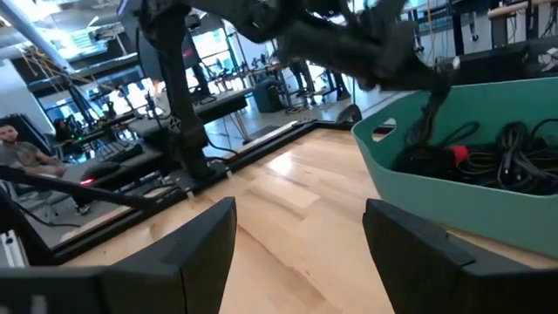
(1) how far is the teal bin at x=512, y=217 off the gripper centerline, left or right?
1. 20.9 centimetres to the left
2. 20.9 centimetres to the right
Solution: 2
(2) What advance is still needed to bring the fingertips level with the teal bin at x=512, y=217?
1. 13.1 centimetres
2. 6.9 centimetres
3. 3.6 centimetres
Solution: 1
